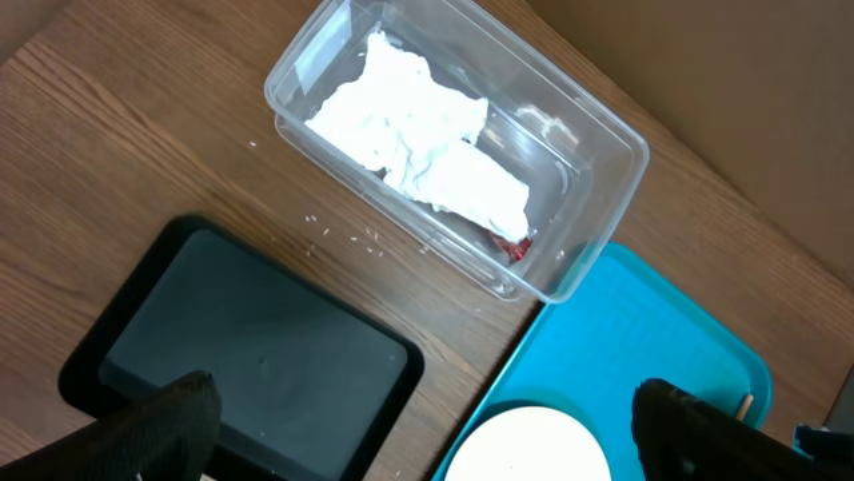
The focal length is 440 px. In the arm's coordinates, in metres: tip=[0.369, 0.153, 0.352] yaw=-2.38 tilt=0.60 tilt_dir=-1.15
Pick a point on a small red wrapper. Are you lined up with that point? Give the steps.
Small red wrapper: pixel (510, 247)
Spot straight below the gripper: (350, 309)
Offset right in the image ≈ 0.156 m
Offset up in the image ≈ 0.063 m
Image right, in the arm's axes = (cos(yaw), sin(yaw)) = (cos(-2.38), sin(-2.38)) = (-0.724, -0.690)
Image up, in the arm's axes = (-sin(yaw), cos(yaw)) = (0.690, -0.724)
Move = offset right · image right + offset up · image up = 0.156 · (-0.724, -0.690) + 0.063 · (0.690, -0.724) = (-0.069, -0.153) m
Target = tip + move = (0.369, 0.153) + (-0.069, -0.153) = (0.300, 0.000) m
Length of the move = √((-0.069)² + (-0.153)²) = 0.168 m
Lined up (within 0.02 m)? 0.168 ≥ 0.02, so no
